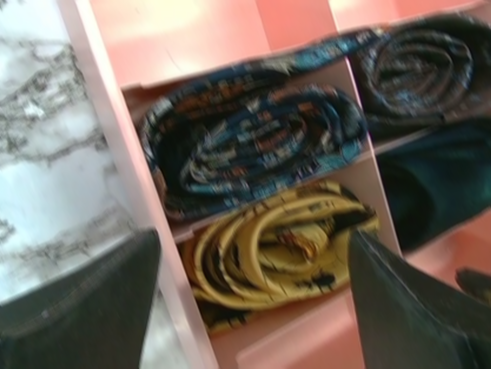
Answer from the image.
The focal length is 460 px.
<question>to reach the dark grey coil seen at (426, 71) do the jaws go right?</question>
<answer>yes</answer>
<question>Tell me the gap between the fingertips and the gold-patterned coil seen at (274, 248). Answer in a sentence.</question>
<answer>The gold-patterned coil seen at (274, 248) sits 7.6 cm from the gripper's fingertips.</answer>
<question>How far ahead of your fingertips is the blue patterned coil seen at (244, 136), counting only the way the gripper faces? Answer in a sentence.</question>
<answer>Depth-wise, along the approach, the blue patterned coil seen at (244, 136) lies in front of the fingers by 7.7 cm.</answer>
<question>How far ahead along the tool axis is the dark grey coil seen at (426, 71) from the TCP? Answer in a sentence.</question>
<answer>Counting only the direction the gripper points, the dark grey coil seen at (426, 71) is ahead of the jaw tips by 15.7 cm.</answer>
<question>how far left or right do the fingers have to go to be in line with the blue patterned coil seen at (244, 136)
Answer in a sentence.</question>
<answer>I need to move sideways to line up with the blue patterned coil seen at (244, 136), and the move is 0.6 cm to the left.</answer>
